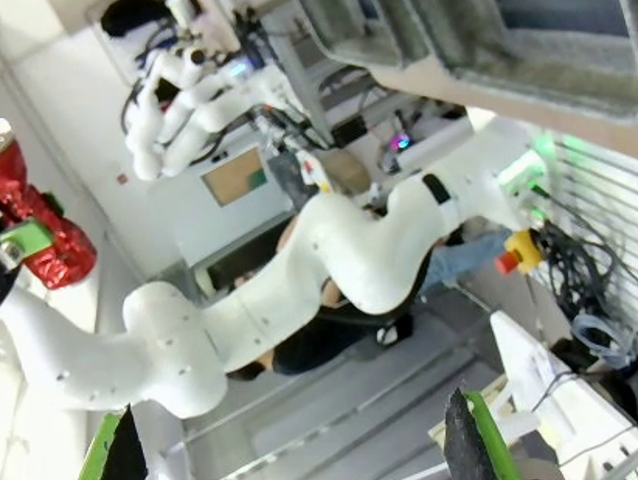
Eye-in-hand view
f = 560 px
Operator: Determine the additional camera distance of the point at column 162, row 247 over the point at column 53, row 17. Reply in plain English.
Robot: Something like 122 cm.
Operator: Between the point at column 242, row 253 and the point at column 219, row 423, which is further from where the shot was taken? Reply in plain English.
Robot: The point at column 242, row 253, it's more distant.
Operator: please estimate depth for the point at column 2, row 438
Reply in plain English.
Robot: 215 cm or so.
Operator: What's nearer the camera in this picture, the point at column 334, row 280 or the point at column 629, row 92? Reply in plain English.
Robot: The point at column 629, row 92 is the nearer one.
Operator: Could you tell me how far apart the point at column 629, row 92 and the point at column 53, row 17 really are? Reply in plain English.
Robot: About 589 cm, straight-line.
